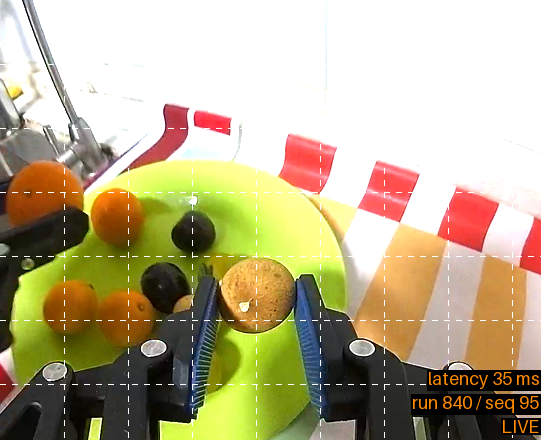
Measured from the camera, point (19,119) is 41.6 centimetres away.
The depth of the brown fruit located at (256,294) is 11.1 centimetres.
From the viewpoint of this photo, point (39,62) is 41.3 centimetres away.
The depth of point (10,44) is 41.9 centimetres.
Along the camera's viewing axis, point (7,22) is 37.3 centimetres out.
